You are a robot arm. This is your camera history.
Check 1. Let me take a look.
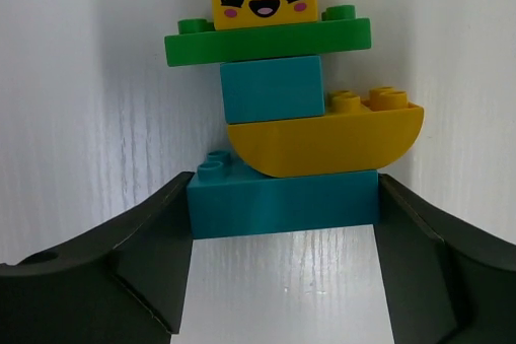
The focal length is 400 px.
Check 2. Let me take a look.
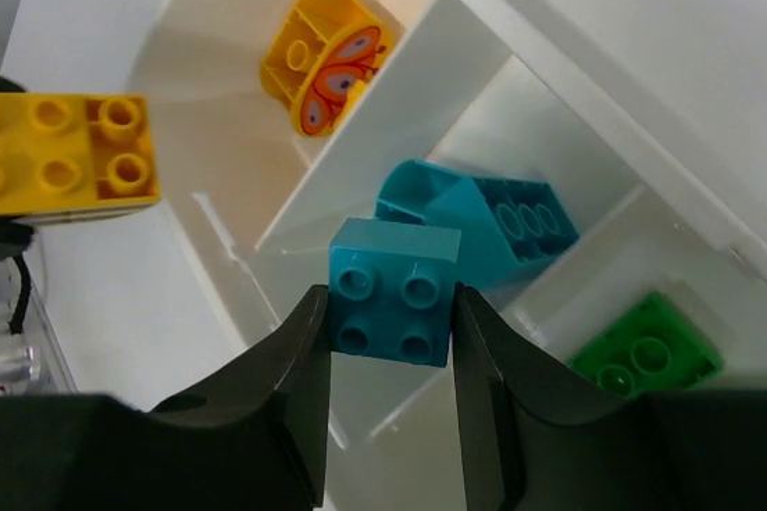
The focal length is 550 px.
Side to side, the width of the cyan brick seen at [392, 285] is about 3.0 centimeters.
